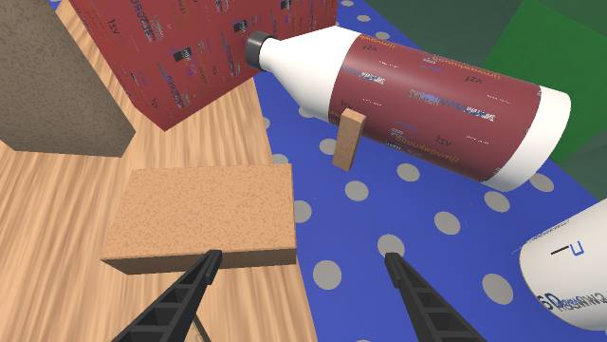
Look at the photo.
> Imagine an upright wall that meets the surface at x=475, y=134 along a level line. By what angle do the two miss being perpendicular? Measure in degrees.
61 degrees
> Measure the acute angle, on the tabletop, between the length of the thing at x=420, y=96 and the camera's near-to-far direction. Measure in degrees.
64 degrees
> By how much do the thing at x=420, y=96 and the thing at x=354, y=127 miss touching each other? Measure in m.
0.012 m
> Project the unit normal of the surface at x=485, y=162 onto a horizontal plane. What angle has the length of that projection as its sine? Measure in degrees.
85 degrees
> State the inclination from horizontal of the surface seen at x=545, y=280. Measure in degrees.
90 degrees
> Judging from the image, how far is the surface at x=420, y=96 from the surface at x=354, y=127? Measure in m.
0.044 m
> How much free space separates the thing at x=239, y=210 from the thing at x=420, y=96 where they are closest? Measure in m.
0.053 m
